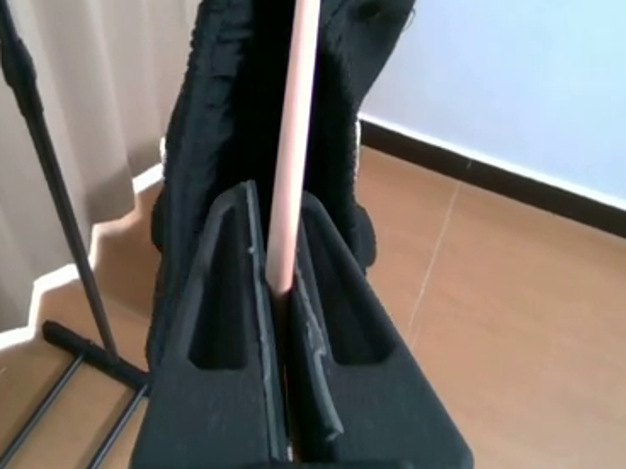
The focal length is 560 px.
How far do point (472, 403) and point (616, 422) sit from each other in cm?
30.3

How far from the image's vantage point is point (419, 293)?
1.453 metres

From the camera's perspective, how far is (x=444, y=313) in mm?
1413

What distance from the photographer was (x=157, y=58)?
3.632ft

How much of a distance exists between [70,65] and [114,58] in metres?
0.118

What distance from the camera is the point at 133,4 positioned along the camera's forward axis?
0.970 metres

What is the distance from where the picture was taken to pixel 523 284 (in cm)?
149.8

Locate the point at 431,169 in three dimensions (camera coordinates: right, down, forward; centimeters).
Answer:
(34.5, -19.8, 172.6)

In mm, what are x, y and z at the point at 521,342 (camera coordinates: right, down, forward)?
(478, 251, 1382)

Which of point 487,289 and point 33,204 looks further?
point 487,289

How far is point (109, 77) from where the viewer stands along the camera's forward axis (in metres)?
0.993

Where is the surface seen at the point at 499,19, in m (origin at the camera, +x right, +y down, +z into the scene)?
(0.440, -0.520, 1.397)

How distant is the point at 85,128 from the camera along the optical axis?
39.47 inches

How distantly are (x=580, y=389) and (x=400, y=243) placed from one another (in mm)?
528

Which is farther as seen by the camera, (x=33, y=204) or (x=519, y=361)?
(x=519, y=361)

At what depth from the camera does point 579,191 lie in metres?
1.627

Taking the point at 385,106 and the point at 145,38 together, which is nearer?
the point at 145,38

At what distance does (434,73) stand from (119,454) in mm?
1237

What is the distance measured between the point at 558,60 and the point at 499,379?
76.7 centimetres

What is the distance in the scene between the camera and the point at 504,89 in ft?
4.967

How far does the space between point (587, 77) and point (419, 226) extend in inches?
21.04
